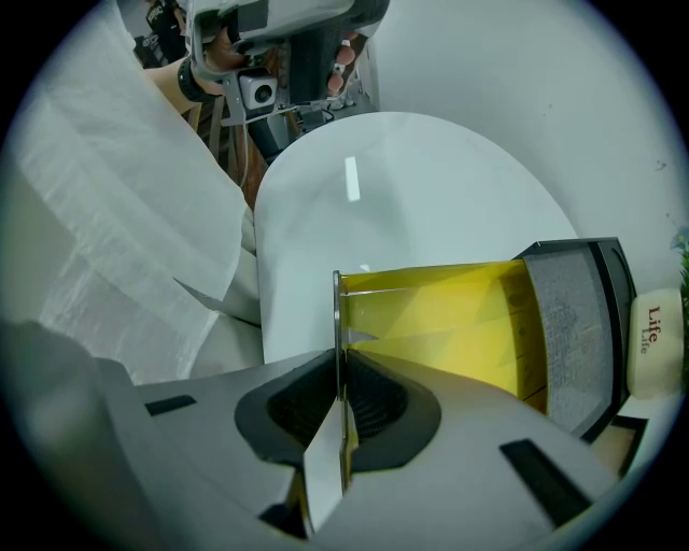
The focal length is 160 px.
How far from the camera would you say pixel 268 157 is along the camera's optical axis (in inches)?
55.69

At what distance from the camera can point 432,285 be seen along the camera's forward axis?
15.6cm

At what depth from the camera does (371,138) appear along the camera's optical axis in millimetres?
288

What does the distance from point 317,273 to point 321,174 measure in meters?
0.189

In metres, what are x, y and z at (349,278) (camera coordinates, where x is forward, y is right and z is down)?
(0.148, 0.004, 0.005)

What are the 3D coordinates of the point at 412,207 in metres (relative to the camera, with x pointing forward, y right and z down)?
(0.207, 0.095, -0.091)

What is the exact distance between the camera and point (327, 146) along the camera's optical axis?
11.80 inches

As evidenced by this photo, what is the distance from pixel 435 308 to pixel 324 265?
0.134 metres

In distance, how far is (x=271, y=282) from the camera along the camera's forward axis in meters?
0.205

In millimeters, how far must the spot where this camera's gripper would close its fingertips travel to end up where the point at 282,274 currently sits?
134

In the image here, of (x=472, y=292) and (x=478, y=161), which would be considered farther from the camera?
(x=478, y=161)

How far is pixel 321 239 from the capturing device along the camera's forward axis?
214 mm

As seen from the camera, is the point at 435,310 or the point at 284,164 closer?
the point at 435,310

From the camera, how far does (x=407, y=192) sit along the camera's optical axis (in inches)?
8.57

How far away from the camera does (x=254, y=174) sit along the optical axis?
1.234 m

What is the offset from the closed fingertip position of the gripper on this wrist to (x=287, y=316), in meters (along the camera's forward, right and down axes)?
(0.078, -0.060, -0.001)

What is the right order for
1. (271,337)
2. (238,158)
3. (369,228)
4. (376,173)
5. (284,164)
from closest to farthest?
(271,337) < (369,228) < (376,173) < (284,164) < (238,158)

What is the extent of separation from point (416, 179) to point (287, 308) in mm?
265

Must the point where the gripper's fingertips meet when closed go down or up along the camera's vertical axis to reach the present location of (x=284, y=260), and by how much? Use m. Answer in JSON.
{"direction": "up", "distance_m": 0.069}

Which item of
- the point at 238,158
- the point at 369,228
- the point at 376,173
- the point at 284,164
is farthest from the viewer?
the point at 238,158

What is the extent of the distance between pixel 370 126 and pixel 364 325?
433 millimetres

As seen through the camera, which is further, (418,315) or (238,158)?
(238,158)

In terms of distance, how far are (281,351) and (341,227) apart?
0.564 ft

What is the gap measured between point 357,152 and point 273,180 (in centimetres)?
17.5

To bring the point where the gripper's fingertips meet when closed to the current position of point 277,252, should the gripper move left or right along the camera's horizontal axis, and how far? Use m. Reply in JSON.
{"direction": "left", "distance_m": 0.088}

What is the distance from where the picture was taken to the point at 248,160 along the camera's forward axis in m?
1.137

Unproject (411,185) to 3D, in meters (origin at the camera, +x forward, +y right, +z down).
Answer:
(0.221, 0.103, -0.133)
